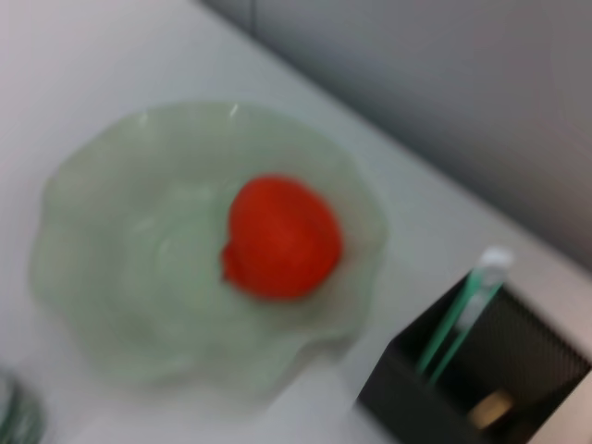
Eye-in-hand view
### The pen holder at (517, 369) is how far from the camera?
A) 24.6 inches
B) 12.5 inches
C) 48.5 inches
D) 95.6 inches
B

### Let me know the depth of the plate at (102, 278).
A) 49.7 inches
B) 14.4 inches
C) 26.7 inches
B

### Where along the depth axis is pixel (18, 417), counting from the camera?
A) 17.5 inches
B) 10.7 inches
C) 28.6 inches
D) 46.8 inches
B

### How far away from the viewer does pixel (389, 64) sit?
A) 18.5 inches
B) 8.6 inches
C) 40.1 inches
A

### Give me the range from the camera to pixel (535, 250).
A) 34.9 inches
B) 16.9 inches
B

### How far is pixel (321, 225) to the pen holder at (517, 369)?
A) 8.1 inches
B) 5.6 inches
B

